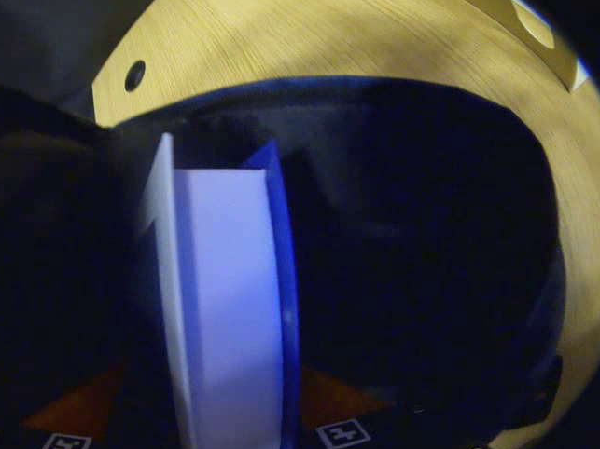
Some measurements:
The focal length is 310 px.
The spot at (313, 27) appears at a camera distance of 20 centimeters.
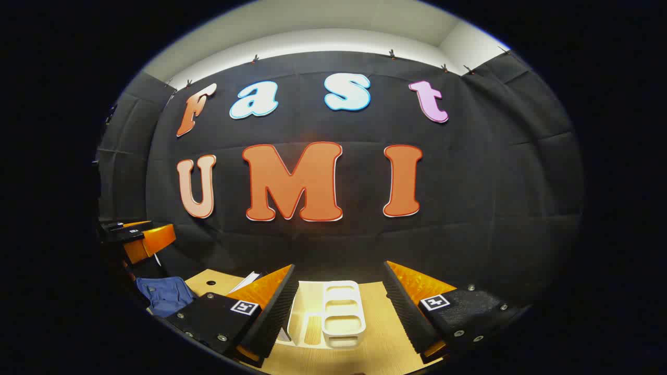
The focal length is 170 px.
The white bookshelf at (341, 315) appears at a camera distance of 29 centimeters.
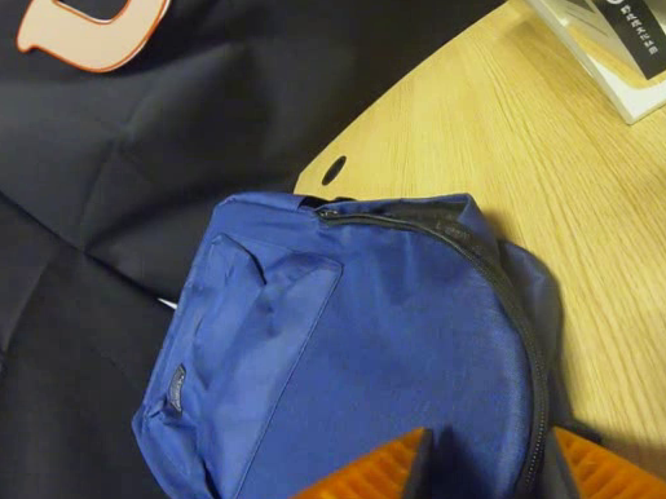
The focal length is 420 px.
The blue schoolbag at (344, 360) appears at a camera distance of 22 centimeters.
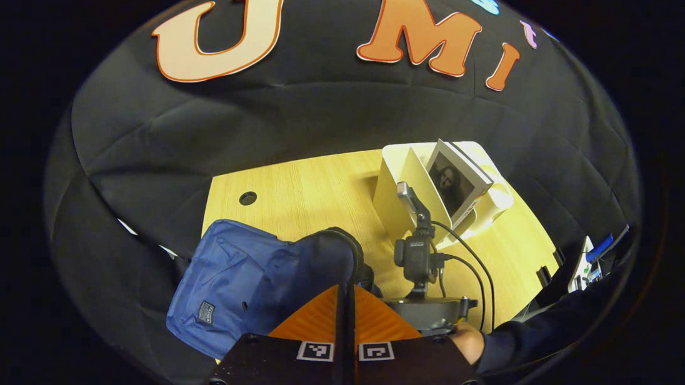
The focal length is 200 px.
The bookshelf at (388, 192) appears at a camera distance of 46 centimeters.
